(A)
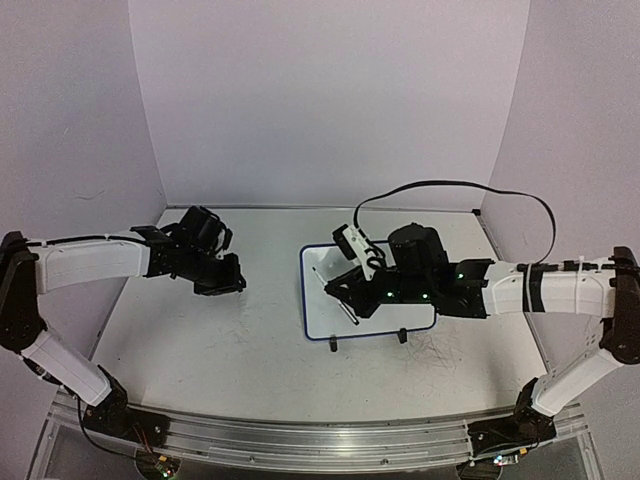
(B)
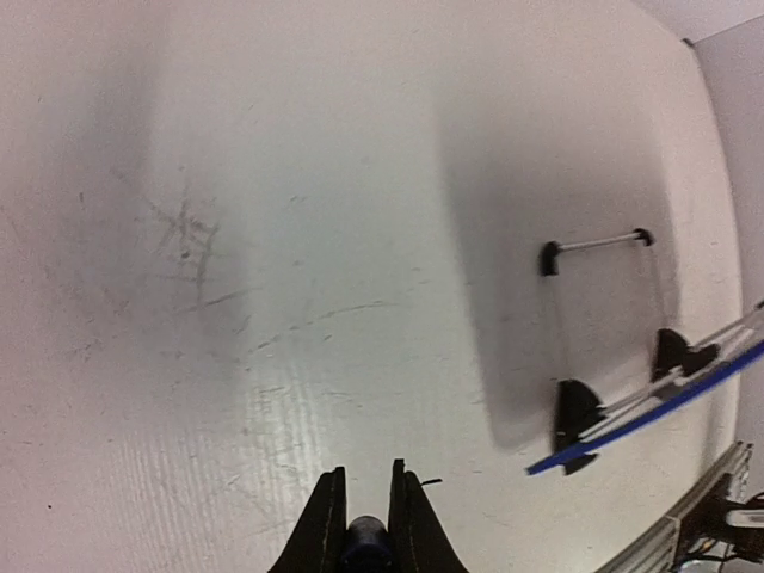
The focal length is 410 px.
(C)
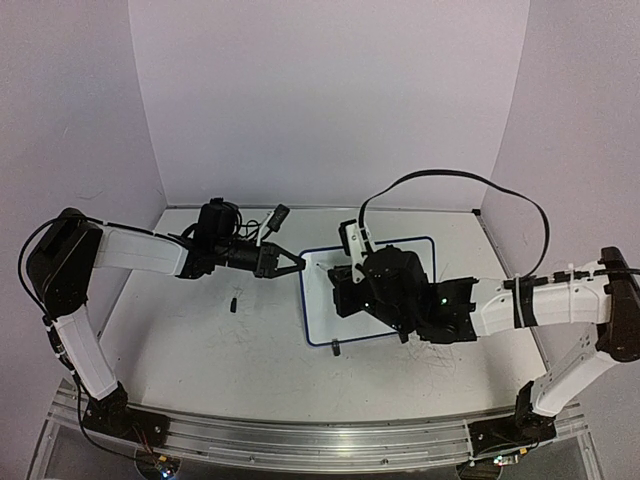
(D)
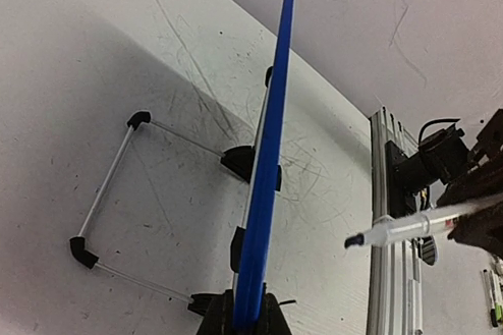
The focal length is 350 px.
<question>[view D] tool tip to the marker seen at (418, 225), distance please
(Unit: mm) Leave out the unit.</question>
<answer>67</answer>
